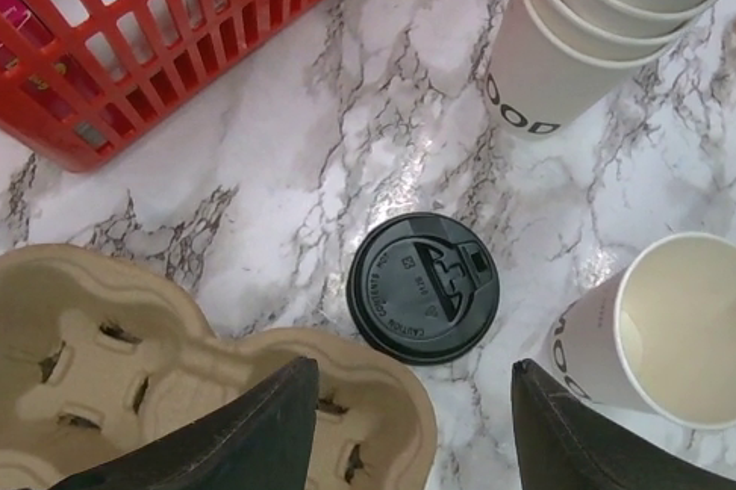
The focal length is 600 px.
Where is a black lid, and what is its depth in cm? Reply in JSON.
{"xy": [423, 285], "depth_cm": 33.7}
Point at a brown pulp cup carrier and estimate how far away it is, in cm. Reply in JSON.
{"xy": [82, 356], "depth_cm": 28.7}
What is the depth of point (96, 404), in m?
0.285
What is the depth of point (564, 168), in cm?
38.6
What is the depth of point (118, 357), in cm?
29.1
